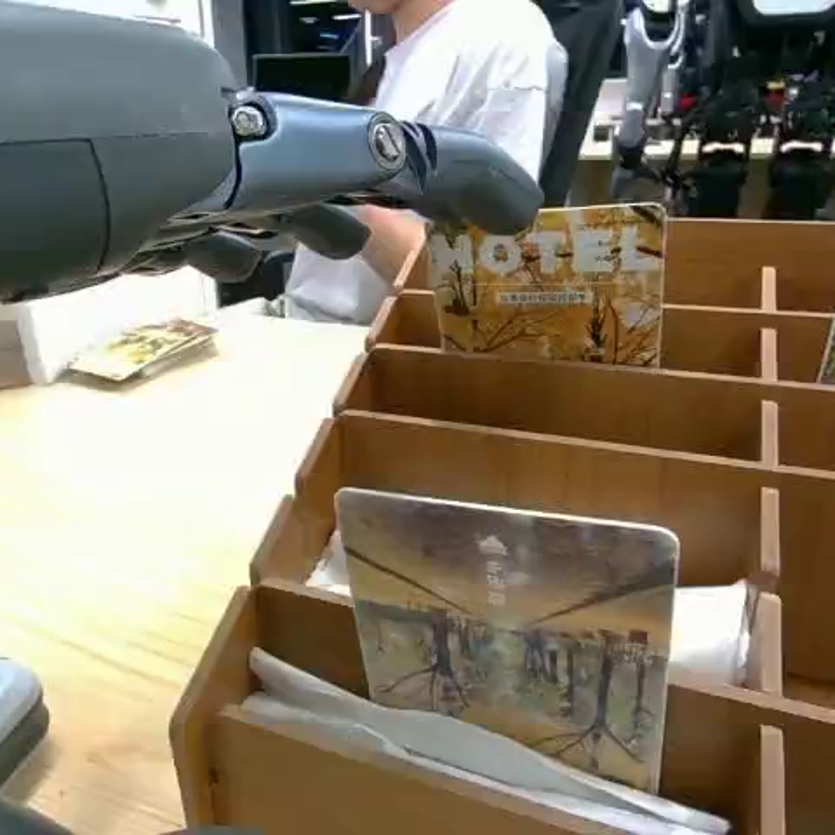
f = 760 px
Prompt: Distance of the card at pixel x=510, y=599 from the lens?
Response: 121 mm.

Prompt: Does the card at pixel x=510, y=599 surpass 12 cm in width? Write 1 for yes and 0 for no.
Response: 0

